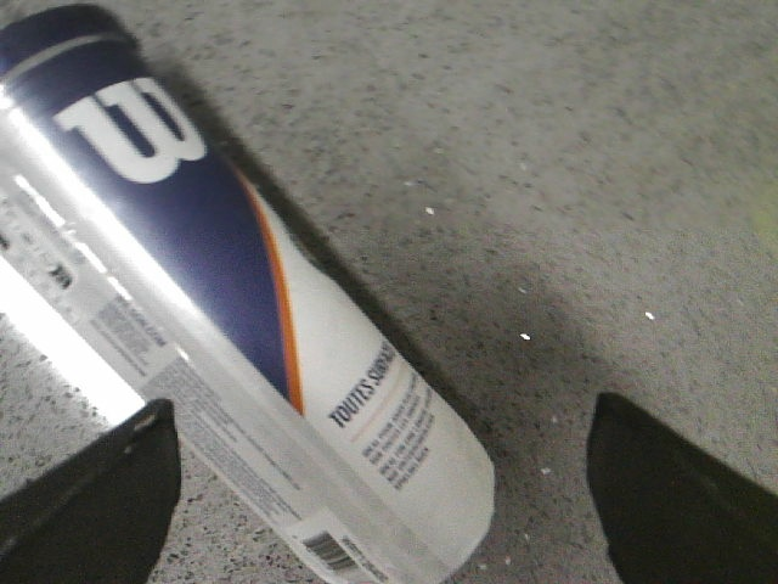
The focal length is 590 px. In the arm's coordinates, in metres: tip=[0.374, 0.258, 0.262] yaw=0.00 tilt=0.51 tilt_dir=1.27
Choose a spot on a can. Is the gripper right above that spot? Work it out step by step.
Can: pixel (152, 246)
Spot straight below the gripper: (359, 411)
Offset right in the picture: about -0.059 m
Offset up in the picture: about 0.050 m
Picture right, in the arm's axes = (cos(yaw), sin(yaw)) = (cos(0.00), sin(0.00)) = (1.000, 0.000)
Picture up, in the arm's axes = (-sin(yaw), cos(yaw)) = (0.000, 1.000)
Move = offset right * picture right + offset up * picture up = -0.059 * (1.000, 0.000) + 0.050 * (0.000, 1.000) = (-0.059, 0.050) m
New position = tip + move = (0.374, 0.258) + (-0.059, 0.050) = (0.315, 0.308) m
Distance to move = sqrt((-0.059)^2 + 0.050^2) = 0.077 m
Lined up (within 0.02 m)? 0.077 >= 0.02, so no
